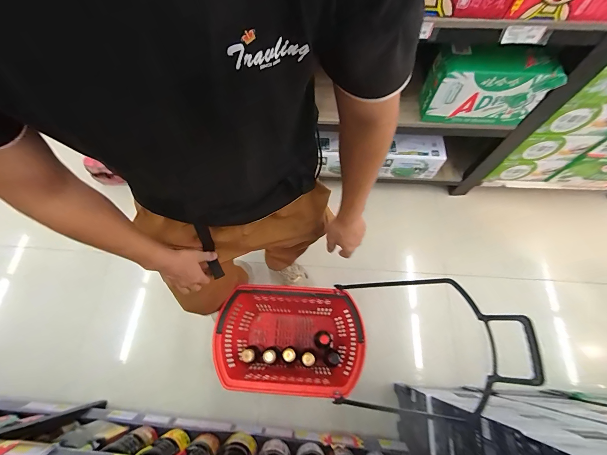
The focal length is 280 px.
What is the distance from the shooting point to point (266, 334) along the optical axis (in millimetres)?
1226

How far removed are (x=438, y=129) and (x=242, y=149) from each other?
0.980 meters

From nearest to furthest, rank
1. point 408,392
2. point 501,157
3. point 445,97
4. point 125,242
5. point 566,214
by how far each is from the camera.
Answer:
1. point 125,242
2. point 445,97
3. point 408,392
4. point 501,157
5. point 566,214

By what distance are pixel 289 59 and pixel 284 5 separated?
0.041m

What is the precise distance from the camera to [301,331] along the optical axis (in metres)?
1.189

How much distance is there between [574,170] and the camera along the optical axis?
1.178 m

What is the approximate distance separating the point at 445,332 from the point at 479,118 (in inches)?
33.60

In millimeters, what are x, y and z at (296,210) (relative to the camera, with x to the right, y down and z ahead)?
(-15, -34, 582)

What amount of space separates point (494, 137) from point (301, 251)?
2.707 ft

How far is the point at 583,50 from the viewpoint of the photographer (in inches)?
30.58

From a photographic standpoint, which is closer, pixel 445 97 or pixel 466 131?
pixel 445 97

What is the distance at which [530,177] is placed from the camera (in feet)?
4.065

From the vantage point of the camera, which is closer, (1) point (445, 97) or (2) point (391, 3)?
(2) point (391, 3)

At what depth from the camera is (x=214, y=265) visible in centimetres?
66.2

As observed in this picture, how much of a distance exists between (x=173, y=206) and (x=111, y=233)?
0.325 feet

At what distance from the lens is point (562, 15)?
26.19 inches

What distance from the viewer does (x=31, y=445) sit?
0.688 metres

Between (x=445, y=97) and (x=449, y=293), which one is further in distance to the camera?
(x=449, y=293)

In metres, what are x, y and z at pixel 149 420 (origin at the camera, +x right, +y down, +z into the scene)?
(-0.543, 0.678, 0.979)

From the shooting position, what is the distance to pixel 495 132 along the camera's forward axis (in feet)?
3.374

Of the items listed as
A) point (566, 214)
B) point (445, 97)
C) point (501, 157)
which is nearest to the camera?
point (445, 97)

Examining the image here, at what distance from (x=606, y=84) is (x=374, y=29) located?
1.033m

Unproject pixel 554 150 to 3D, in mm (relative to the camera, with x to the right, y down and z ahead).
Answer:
(943, -289, 1101)
